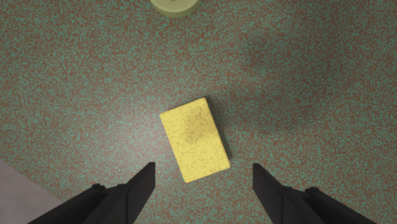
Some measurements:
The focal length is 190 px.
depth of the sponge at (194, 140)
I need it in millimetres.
Estimated at 272mm.

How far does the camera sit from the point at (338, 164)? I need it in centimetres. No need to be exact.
Looks like 30cm.

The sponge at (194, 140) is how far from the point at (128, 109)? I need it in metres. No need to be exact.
Roughly 0.12m in a straight line.

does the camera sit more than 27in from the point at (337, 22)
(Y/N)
N

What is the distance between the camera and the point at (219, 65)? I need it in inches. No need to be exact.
Estimated at 12in.

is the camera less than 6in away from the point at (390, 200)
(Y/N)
N

